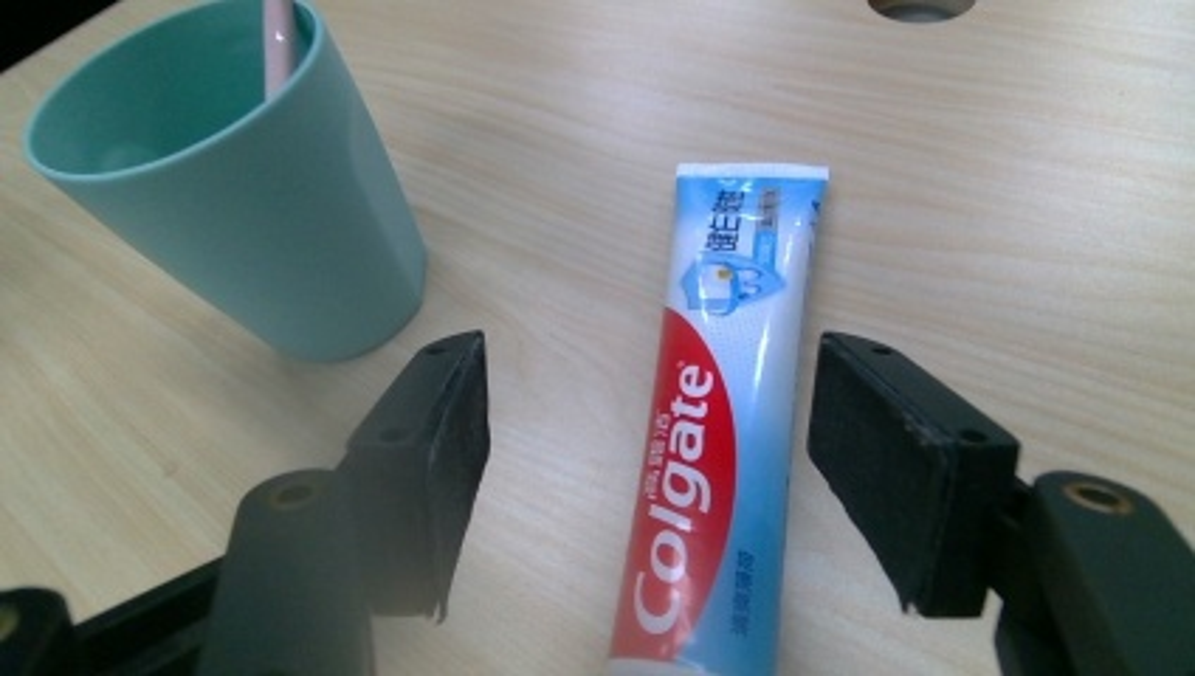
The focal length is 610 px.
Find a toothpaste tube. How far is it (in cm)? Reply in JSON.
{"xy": [700, 598], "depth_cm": 13.2}
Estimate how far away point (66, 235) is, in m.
0.309
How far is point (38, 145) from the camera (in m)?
0.164
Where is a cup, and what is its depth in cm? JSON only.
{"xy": [238, 181], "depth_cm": 15.6}
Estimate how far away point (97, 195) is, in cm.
15.2
